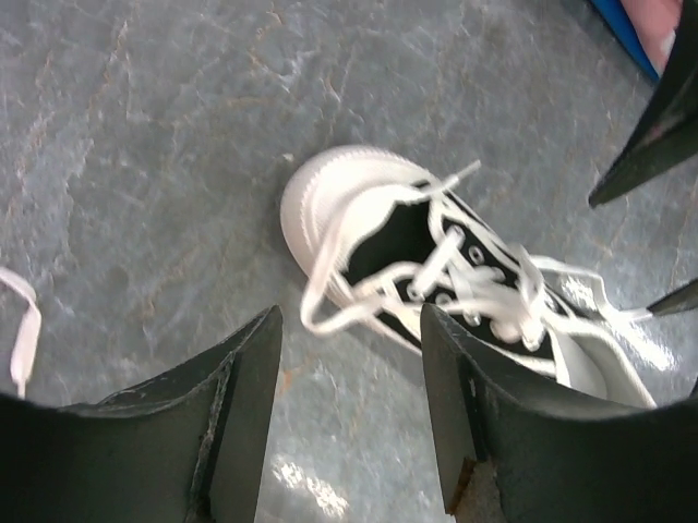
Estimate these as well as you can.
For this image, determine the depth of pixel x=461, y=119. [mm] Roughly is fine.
296 millimetres
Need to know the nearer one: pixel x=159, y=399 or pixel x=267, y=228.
pixel x=159, y=399
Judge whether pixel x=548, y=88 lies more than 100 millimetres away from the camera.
yes
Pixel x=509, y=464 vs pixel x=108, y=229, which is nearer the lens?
pixel x=509, y=464
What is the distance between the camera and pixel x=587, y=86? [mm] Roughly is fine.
339 millimetres
